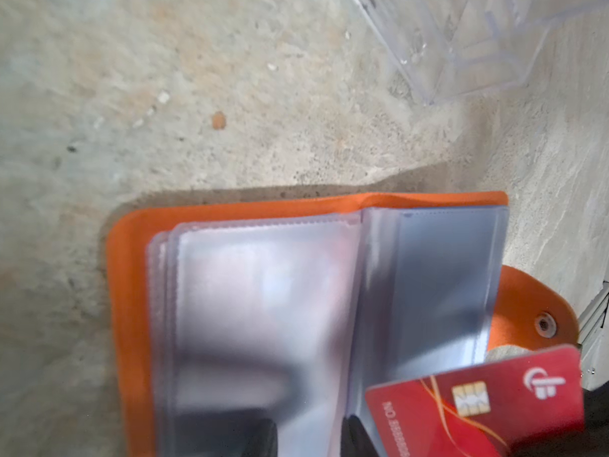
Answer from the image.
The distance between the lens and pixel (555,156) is 24.4 cm.
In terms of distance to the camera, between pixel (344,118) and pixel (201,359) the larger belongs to pixel (344,118).
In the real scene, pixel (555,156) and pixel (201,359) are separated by 27.5 cm, point to point.
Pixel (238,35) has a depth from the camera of 7.7 cm.
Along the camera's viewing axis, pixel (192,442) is 8.3 cm out.
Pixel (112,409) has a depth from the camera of 7.2 cm.
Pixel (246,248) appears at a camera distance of 8.3 cm.
